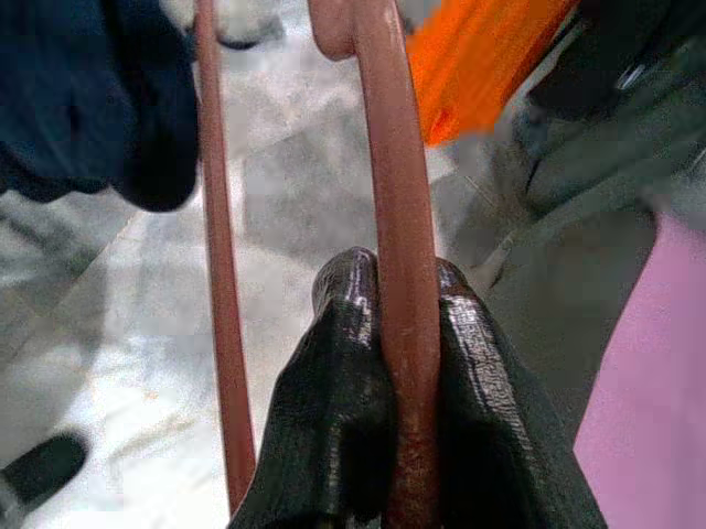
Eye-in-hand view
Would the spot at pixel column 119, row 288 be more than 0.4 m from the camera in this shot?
yep
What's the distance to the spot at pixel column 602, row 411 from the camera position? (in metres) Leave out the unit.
0.512
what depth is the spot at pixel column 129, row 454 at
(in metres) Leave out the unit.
0.642
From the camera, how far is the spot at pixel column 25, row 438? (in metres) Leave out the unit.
0.600
